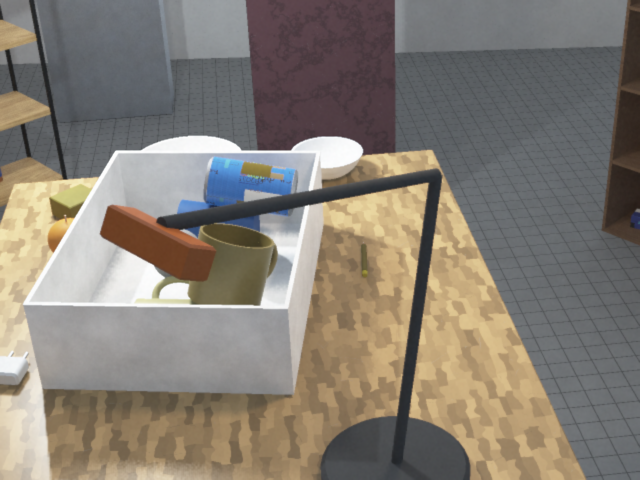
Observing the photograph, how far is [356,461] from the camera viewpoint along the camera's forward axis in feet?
3.44

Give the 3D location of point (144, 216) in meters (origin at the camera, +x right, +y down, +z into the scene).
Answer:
(-0.123, -0.016, 0.713)

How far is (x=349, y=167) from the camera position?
1.62 metres

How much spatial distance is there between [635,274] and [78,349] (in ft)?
6.29

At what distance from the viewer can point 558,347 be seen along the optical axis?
2.46 meters

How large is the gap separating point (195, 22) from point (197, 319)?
10.739ft

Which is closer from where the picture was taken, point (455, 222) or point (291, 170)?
point (291, 170)

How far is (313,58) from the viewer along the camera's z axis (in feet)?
8.91

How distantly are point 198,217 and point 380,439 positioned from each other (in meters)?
0.45

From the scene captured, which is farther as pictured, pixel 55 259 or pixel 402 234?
pixel 402 234

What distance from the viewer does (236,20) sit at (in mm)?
4220

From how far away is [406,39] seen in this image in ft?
13.91

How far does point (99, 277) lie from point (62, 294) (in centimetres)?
14.6

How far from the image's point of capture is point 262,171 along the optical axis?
1.37 meters

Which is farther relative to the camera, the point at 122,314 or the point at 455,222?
the point at 455,222

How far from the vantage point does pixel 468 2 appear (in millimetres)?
4152

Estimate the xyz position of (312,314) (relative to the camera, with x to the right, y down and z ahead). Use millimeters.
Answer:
(-10, 96, 1315)
